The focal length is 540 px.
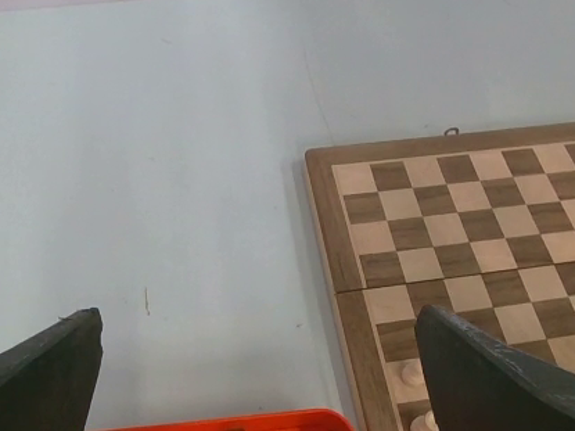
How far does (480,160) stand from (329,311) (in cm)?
19.7

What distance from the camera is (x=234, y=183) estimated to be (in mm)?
493

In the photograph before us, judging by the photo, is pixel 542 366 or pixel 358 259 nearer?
pixel 542 366

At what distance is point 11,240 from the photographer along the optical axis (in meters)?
0.448

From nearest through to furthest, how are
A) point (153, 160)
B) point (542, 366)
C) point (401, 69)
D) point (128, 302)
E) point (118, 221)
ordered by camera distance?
point (542, 366) → point (128, 302) → point (118, 221) → point (153, 160) → point (401, 69)

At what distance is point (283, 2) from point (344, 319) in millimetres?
402

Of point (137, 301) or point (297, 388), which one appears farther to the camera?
point (137, 301)

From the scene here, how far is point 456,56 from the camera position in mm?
601

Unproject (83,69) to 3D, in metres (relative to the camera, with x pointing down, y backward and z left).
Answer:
(-0.150, -0.561, 0.211)

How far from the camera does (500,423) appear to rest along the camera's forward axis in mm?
98

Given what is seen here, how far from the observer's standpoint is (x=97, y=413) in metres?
0.375

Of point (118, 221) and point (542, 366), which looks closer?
point (542, 366)

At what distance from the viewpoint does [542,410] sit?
0.084 metres

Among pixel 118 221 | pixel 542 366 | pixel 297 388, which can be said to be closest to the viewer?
pixel 542 366

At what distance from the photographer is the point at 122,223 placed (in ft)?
1.519

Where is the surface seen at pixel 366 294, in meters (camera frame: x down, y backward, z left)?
(0.060, -0.411, -0.060)

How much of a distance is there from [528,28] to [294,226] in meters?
0.381

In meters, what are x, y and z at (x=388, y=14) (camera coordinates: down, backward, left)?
(-0.227, -0.633, -0.114)

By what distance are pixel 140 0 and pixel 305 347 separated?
44.7cm

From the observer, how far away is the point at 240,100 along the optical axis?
0.549 m

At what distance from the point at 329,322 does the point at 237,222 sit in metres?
0.118

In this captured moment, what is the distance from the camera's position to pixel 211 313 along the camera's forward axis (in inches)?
16.61

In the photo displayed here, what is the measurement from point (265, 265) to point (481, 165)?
212mm
